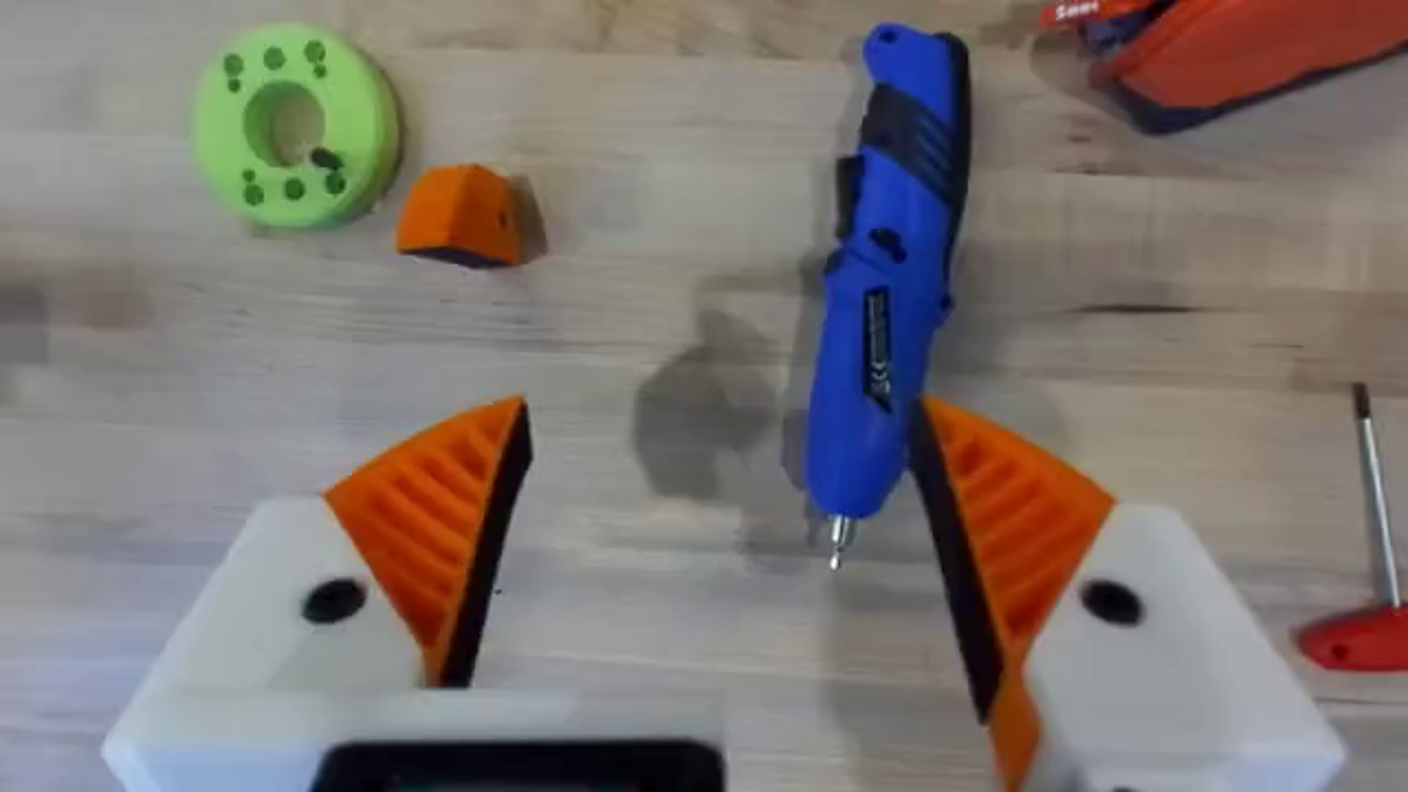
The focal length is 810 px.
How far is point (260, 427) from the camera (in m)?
0.39
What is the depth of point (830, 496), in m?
0.34
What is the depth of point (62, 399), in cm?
39.2
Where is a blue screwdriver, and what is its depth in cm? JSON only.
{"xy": [903, 183], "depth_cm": 32.3}
